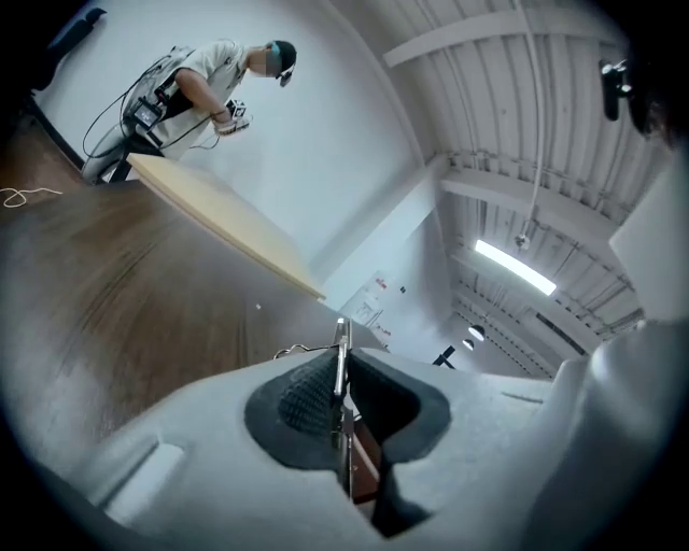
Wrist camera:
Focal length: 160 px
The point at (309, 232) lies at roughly 1.7 meters from the camera.
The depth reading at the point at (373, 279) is 2.3 meters.
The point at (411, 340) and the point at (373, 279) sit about 3.6 meters from each other.
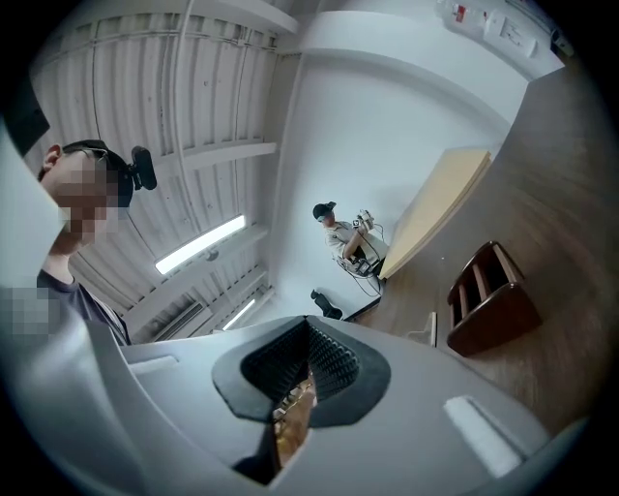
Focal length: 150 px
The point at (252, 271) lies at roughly 4.0 meters from the camera.
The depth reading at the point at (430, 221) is 0.7 meters.
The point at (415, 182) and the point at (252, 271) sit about 4.1 meters from each other.
